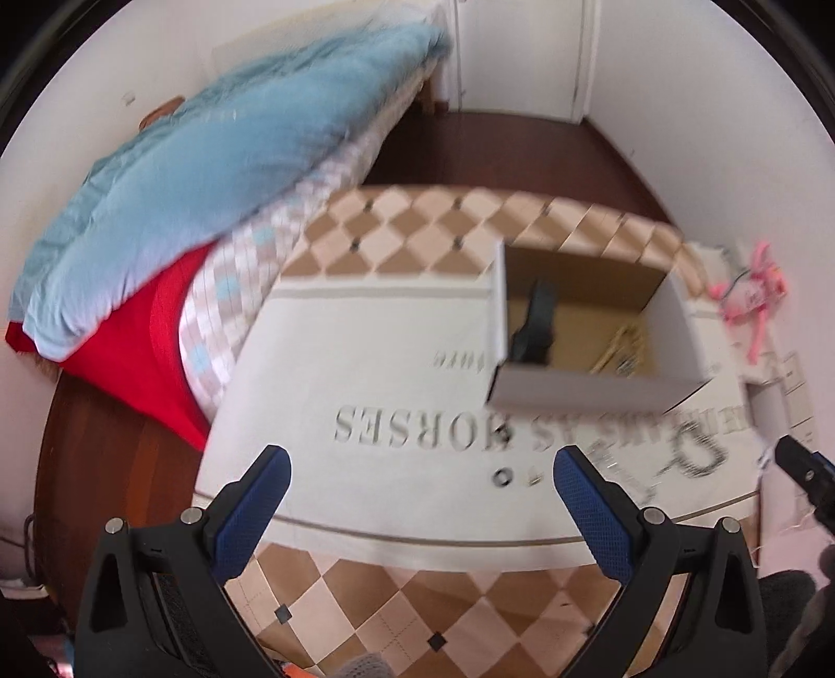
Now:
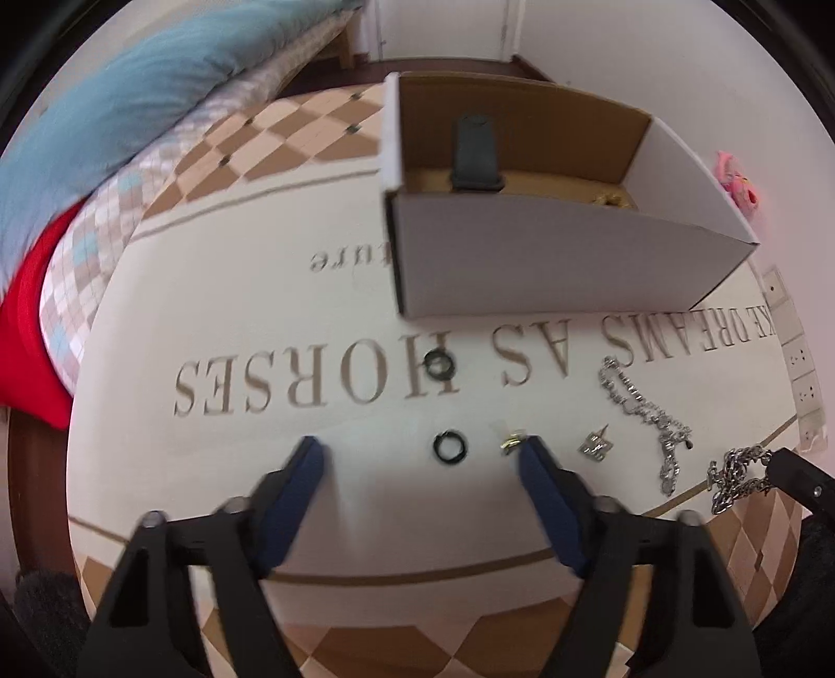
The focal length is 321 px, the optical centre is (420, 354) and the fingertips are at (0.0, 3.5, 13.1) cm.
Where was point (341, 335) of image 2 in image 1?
[451, 409]
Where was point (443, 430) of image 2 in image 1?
[500, 468]
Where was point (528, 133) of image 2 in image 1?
[579, 282]
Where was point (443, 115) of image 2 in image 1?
[528, 273]
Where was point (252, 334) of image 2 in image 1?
[391, 395]
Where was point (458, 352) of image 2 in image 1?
[515, 427]
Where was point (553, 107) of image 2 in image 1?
[598, 268]
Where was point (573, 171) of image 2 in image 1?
[607, 304]
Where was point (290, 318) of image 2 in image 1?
[418, 391]
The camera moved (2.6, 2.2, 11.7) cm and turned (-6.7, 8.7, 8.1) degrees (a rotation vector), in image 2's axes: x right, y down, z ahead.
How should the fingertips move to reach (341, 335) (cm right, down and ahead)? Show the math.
In image 1: (451, 409)
Lens distortion: small
Corrected for the turn = (451, 409) rotated by (6.7, -8.7, -8.1) degrees = (407, 369)
Parallax in x = 407 - 341 = 66 px
Pixels from centre = 407 - 420 = -13 px
Depth = (focal length * move right - pixels from centre * move ahead) / parallax = (321 * 2.6 - (-13) * 11.7) / 66 = (834.6 - (-152.1)) / 66 = 986.7 / 66 = 15.0 cm
Right of the camera = (x - centre x) * depth / focal length = (341 - 420) * 15.0 / 321 = -3.7 cm
Down from the camera = (y - centre y) * depth / focal length = (335 - 354) * 15.0 / 321 = -0.9 cm
Offset = (right, down, depth) - fingertips = (-3.7, -0.9, 15.0) - (0.0, 3.5, 13.1) = (-3.7, -4.4, 1.9) cm
Would closing now pinch that exact spot? no
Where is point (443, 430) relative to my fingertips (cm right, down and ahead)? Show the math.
In image 1: (500, 468)
Lens distortion: too large to triangulate
Depth by eye ~ 12.6 cm
Right of the camera = (x - centre x) * depth / focal length = (443 - 420) * 12.6 / 321 = 0.9 cm
Down from the camera = (y - centre y) * depth / focal length = (430 - 354) * 12.6 / 321 = 3.0 cm
Offset = (right, down, depth) - fingertips = (0.9, 3.0, 12.6) - (0.0, 3.5, 13.1) = (0.9, -0.5, -0.5) cm
Would closing now pinch that exact spot? yes
